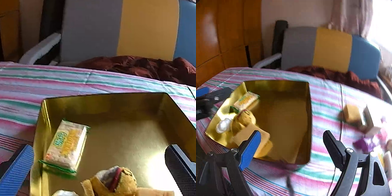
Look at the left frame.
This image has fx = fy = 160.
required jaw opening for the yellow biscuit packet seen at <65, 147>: 5.6 cm
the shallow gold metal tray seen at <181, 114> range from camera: 28.7 cm
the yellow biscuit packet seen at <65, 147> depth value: 24.4 cm
